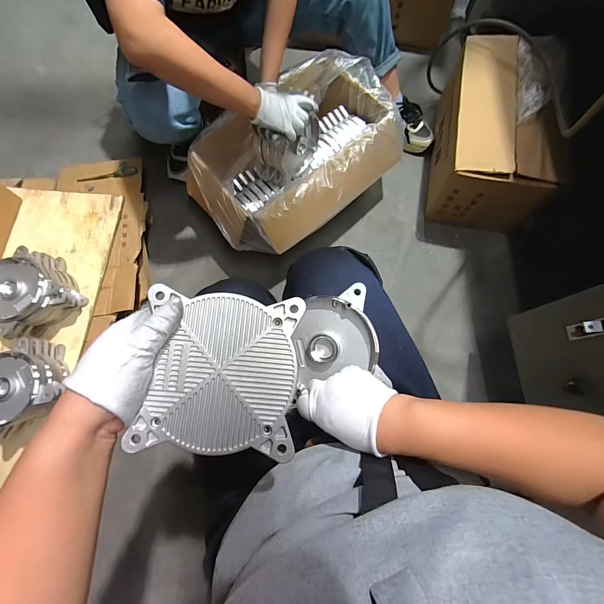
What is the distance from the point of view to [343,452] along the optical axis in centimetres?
35.0

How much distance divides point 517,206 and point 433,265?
21.8cm

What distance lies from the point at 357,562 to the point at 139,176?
901mm

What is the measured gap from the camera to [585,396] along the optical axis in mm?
484

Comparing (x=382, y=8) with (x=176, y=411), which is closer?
(x=176, y=411)

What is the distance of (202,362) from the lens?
27.2 cm

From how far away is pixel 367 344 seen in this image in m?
0.404

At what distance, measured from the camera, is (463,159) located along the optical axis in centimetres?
66.9

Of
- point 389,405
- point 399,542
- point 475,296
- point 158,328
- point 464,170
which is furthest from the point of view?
point 475,296

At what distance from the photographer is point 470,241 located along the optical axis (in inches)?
32.18

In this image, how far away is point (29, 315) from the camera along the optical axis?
0.619 m

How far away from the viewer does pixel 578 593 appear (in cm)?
15.8

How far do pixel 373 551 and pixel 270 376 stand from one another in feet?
0.466

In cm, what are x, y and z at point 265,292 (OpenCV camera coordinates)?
(-6.1, -1.5, 51.3)

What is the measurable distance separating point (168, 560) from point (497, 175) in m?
1.097

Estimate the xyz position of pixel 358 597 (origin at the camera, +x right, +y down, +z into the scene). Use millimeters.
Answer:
(32, 166, 173)

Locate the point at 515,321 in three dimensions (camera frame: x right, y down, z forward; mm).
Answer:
(419, 38, 614)

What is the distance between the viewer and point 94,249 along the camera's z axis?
28.96 inches

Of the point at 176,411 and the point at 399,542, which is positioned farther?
the point at 176,411

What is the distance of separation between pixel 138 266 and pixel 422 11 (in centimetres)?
106.1

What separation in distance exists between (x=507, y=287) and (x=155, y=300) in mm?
825

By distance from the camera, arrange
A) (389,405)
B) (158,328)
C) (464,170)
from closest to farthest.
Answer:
(158,328) → (389,405) → (464,170)
